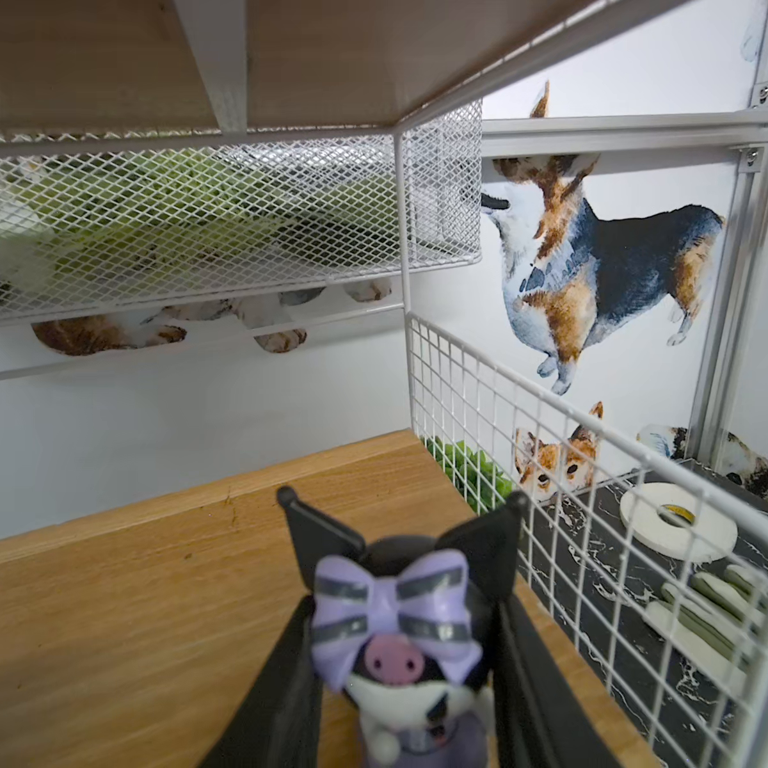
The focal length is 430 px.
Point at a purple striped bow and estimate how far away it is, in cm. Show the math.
Location: (409, 603)
Edges: (311, 624), (469, 615)
Apparent size = √((469 - 311)² + (624 - 615)²) = 158 px
Real size ≈ 2.7 cm
Depth = focal length · real size / apparent size = 430 · 2.7 / 158 = 7.3 cm
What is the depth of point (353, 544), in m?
0.08
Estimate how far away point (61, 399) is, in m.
0.38
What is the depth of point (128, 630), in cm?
14.8
